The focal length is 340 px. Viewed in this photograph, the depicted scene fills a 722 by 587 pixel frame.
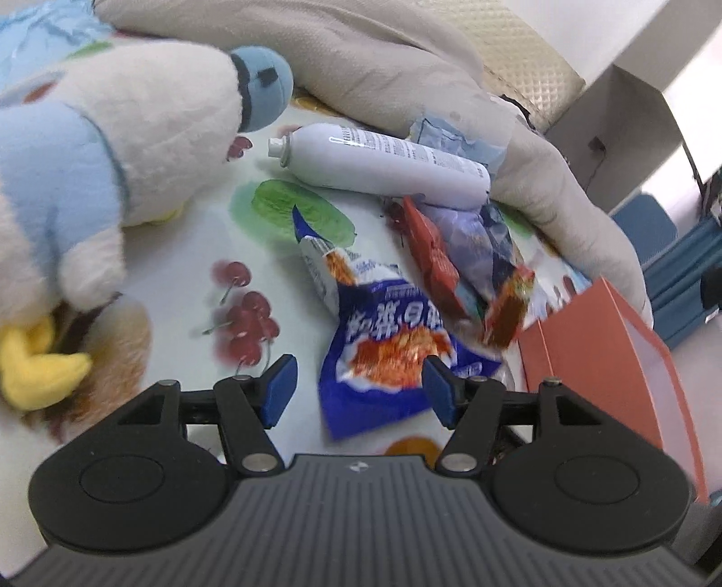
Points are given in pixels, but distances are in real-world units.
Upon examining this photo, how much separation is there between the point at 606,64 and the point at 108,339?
90.37 inches

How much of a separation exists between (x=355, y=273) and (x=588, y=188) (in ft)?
6.757

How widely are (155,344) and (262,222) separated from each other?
12.4cm

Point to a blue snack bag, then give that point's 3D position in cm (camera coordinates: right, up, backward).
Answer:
(384, 352), at (1.5, -4.3, -20.9)

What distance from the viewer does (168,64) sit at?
116 millimetres

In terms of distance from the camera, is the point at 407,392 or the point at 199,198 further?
the point at 199,198

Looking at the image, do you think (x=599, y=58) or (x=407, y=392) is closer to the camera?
(x=407, y=392)

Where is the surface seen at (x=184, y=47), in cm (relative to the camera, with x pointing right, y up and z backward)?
(-9.3, 12.5, -12.7)

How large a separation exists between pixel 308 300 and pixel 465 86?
472 mm

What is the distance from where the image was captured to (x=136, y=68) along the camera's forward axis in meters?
0.104

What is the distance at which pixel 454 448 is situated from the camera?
0.065 meters

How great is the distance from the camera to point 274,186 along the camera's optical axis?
27.2 centimetres

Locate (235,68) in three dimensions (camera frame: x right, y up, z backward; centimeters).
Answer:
(-7.3, 12.5, -15.8)

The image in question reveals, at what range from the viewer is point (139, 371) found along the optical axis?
13.9cm

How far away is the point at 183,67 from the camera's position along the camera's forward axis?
122 millimetres

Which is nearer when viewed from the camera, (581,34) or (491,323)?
(491,323)

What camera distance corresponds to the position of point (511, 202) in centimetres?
54.6

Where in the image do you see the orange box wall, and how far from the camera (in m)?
(609, 375), 0.224 m

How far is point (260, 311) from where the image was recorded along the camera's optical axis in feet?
0.652
